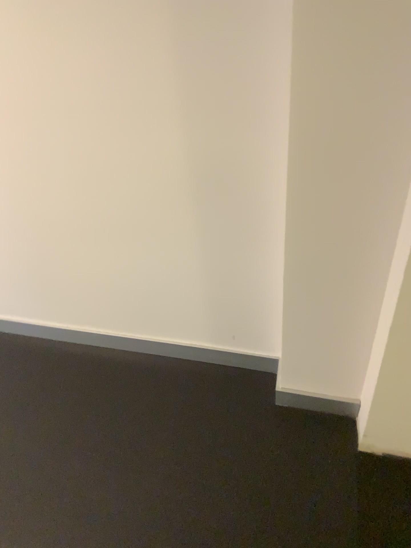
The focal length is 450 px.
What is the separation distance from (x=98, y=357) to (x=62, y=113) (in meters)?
0.93

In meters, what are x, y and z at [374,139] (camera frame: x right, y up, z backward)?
(0.33, 0.26, -0.90)

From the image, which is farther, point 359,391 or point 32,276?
point 32,276

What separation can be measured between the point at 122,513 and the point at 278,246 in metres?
0.88

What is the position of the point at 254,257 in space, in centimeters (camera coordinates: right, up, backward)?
(14, 5, -132)

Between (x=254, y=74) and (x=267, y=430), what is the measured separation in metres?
1.05

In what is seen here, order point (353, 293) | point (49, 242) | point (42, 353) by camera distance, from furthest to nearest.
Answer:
point (42, 353) > point (49, 242) > point (353, 293)

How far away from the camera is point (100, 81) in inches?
43.0

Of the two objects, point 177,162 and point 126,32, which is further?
point 177,162

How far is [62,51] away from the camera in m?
1.07

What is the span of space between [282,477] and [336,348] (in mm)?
412

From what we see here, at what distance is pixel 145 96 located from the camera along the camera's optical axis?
109cm

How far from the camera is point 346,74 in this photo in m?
0.83

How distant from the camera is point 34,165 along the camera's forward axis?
1.31m

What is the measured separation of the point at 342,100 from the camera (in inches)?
34.0

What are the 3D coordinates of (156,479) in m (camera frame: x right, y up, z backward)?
(-0.15, -0.62, -1.37)

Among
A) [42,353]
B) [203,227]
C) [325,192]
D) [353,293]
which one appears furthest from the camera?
[42,353]

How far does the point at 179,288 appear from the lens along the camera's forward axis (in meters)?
1.49

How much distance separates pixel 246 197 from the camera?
120 centimetres

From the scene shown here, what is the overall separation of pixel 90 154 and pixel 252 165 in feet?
1.47

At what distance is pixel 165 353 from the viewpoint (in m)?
1.71

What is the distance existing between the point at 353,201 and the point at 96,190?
72 cm

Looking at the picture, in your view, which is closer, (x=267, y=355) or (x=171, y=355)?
(x=267, y=355)
